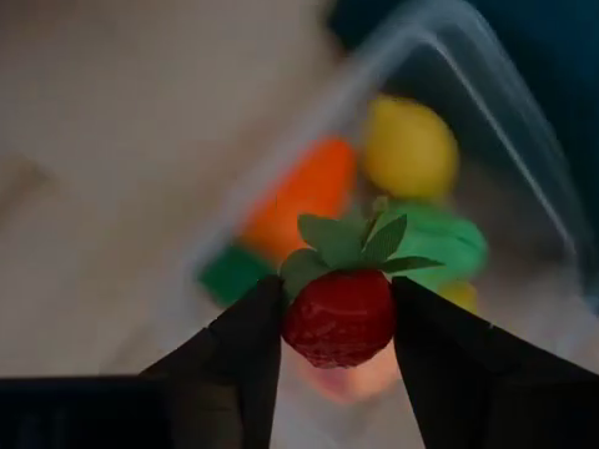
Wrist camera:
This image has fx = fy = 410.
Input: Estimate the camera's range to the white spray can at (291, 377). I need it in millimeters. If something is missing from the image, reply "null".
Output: null
Input: Is the camera closer to the surface at (45, 368) than to the surface at (481, 150)? True or false?
Output: True
Input: Depth ordering question: the surface at (335, 289) in front of the surface at (84, 313) relative to the camera? True or false?
Output: True
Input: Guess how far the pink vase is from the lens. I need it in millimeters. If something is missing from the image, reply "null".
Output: null
